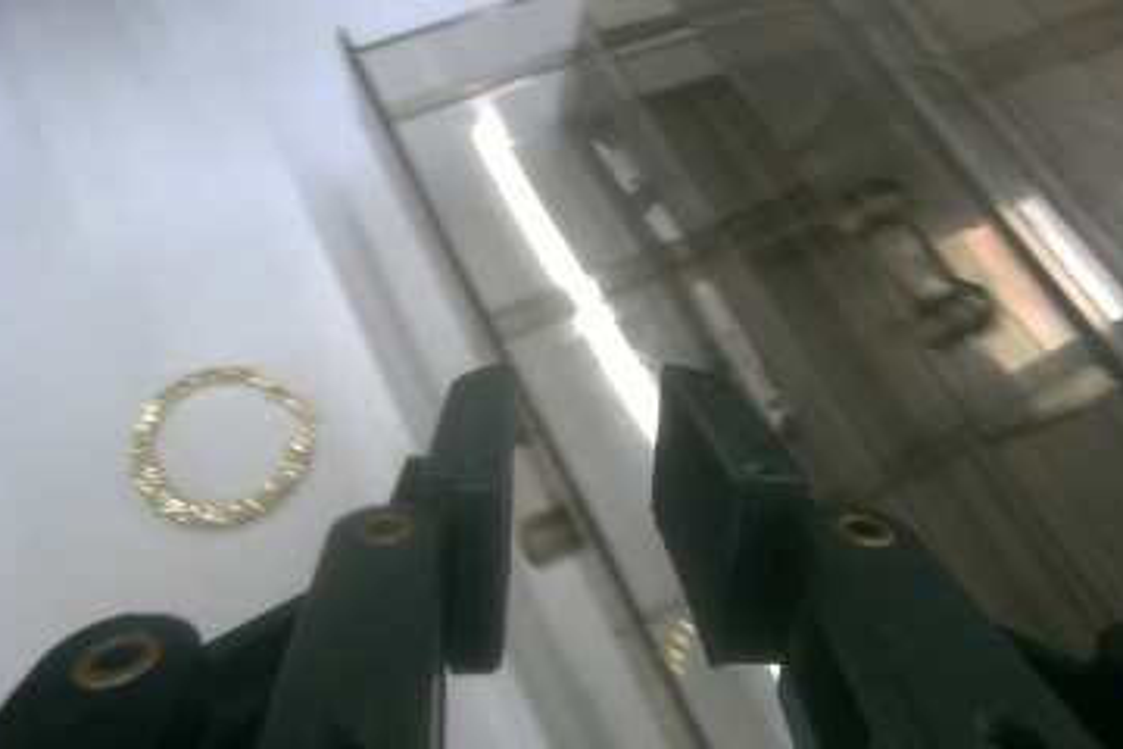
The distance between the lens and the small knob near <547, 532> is 13.7 cm.
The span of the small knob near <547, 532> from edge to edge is 1.1 cm.
